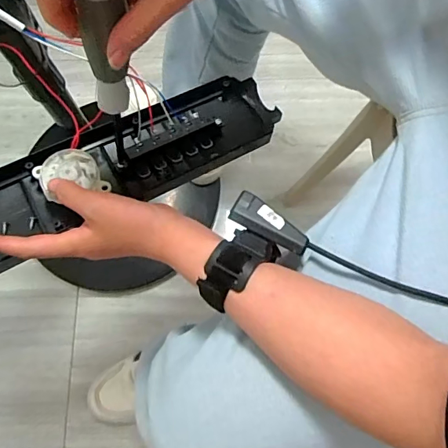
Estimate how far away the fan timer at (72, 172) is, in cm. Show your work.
Edge pixels: (33, 177), (97, 163)
Real span ≈ 6.0 cm
Span in the image = √((97 - 33)² + (177 - 163)²) = 66 px
Focal length ≈ 460 px
Depth = focal length × real span / span in the image = 460 × 6.0 / 66 = 41.8 cm
